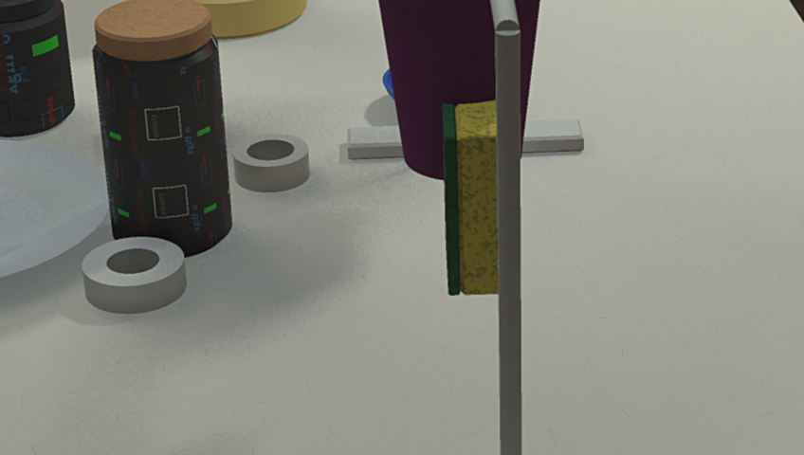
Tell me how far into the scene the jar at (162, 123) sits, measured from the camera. Close to 122 cm.
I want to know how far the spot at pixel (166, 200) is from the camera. Roughly 124 cm from the viewpoint.
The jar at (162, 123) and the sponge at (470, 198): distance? ~31 cm
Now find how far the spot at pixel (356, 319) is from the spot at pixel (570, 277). About 14 cm.
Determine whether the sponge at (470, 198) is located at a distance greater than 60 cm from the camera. yes
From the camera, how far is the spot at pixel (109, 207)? I'd estimate 127 cm.
